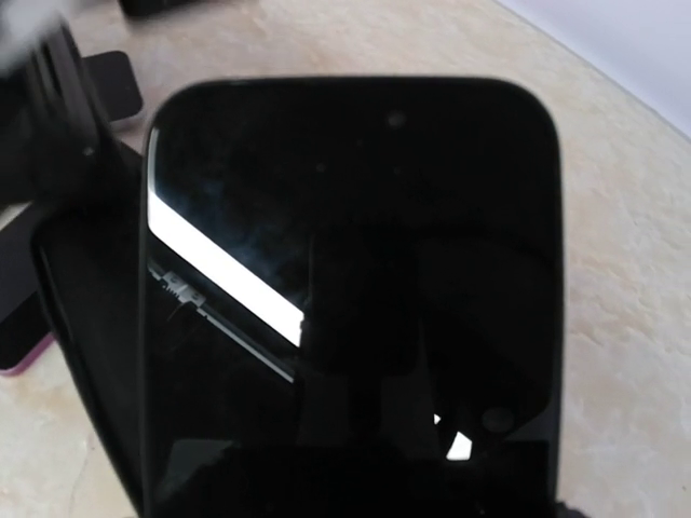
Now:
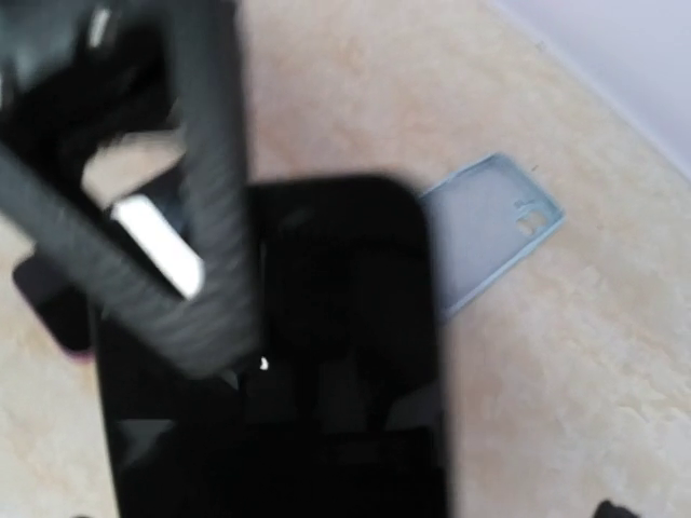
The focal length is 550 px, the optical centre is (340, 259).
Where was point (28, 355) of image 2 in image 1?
out of view
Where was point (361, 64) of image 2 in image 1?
[263, 22]
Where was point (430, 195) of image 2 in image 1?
hidden
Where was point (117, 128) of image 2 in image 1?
moved
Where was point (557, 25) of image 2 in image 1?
out of view
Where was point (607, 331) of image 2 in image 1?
hidden
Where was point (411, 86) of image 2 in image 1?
[319, 37]
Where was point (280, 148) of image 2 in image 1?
hidden
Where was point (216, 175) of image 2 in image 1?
moved
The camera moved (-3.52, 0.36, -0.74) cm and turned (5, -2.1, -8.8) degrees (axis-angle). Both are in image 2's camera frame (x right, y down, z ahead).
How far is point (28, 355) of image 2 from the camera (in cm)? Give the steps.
In image 1: out of view, so can't triangulate
Depth by eye ≈ 25.7 cm
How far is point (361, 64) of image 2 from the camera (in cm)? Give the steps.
In image 1: (263, 22)
Lens distortion: too large to triangulate
Depth by eye ≈ 43.7 cm
